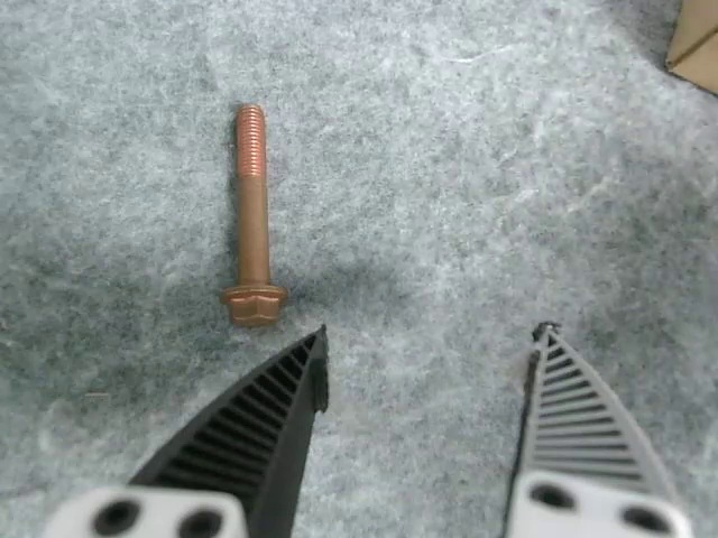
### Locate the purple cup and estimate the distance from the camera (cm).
not found

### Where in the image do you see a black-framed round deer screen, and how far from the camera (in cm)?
no black-framed round deer screen visible

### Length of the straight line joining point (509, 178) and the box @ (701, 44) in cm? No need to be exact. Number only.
9

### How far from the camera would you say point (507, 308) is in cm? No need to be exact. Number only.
18

